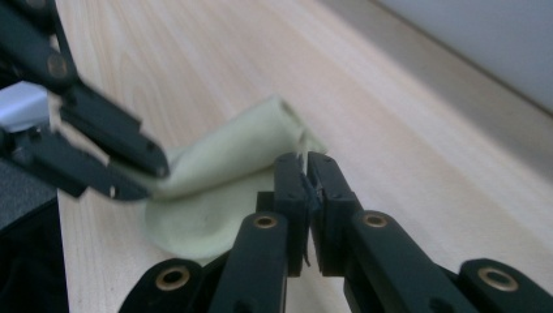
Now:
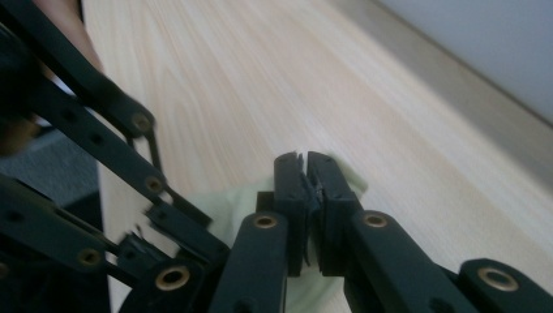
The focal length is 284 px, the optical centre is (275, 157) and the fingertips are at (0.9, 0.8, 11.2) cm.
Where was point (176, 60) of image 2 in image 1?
[135, 44]
